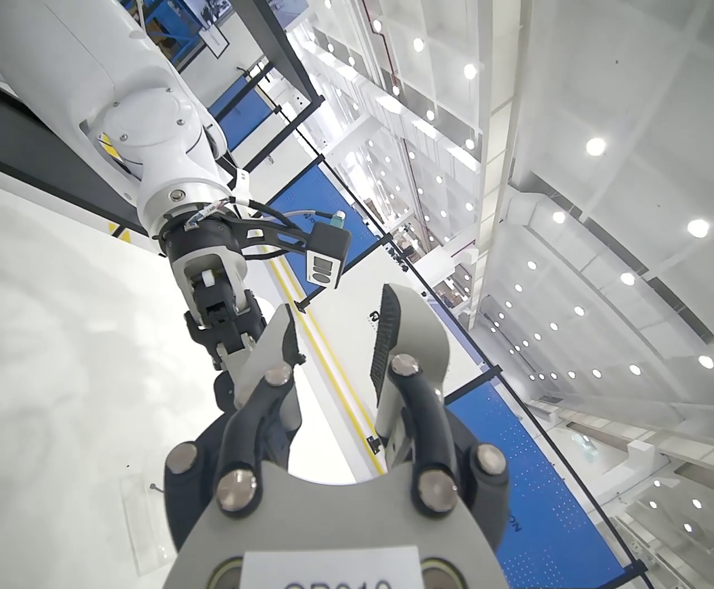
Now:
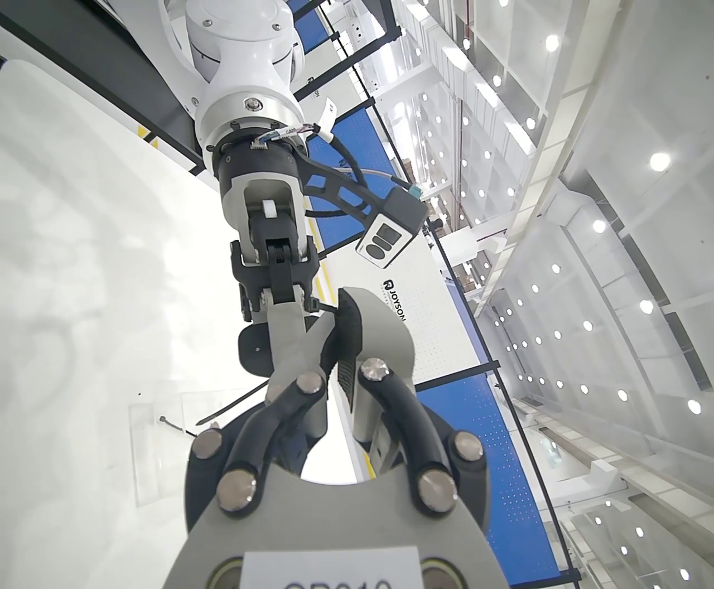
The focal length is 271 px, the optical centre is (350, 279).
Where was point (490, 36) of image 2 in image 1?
[415, 79]
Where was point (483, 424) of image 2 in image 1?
[506, 438]
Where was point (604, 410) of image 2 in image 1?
[623, 390]
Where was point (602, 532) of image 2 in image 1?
[660, 515]
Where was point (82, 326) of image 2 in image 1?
[65, 409]
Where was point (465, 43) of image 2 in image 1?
[394, 89]
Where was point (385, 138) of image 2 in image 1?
[340, 186]
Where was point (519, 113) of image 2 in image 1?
[457, 138]
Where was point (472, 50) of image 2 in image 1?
[402, 94]
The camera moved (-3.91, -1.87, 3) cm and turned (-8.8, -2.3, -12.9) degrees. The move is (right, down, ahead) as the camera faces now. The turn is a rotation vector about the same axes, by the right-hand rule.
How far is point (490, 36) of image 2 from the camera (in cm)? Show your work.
Match in image 1: (415, 79)
Lens distortion: too large to triangulate
Depth ≈ 282.3 cm
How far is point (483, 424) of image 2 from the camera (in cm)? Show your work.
Match in image 1: (506, 438)
Lens distortion: too large to triangulate
Depth ≈ 132.9 cm
